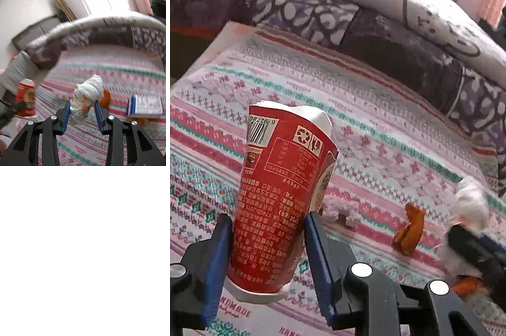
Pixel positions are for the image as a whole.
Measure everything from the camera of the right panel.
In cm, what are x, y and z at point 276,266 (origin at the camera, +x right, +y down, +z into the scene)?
(-2.4, 4.2, 10.5)

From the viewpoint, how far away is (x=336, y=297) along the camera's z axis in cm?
7.2

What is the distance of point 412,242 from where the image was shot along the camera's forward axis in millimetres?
291

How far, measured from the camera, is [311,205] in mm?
122

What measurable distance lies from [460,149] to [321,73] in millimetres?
302

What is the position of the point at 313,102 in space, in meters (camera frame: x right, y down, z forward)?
(-0.035, -0.096, 0.379)

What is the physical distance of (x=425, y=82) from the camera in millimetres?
503

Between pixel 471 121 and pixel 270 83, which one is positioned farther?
pixel 471 121

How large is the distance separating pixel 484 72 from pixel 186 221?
2.131ft

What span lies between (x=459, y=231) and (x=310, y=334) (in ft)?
0.510

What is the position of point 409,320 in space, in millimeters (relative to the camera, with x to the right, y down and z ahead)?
(26, 47, 71)

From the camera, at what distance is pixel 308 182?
11.8cm

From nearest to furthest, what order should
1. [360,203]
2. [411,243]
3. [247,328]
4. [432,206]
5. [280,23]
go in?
[247,328] → [411,243] → [360,203] → [432,206] → [280,23]

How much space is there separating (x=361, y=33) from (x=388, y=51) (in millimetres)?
65

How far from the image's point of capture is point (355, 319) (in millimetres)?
68

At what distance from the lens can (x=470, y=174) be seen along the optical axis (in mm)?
430

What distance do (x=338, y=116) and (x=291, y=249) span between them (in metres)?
0.290

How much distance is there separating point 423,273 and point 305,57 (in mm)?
413

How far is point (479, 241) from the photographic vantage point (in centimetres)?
16.0

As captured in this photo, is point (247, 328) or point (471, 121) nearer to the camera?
point (247, 328)

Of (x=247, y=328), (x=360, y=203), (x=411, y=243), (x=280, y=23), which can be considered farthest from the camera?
(x=280, y=23)

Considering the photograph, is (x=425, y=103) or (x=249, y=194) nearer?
(x=249, y=194)

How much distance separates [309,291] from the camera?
232mm
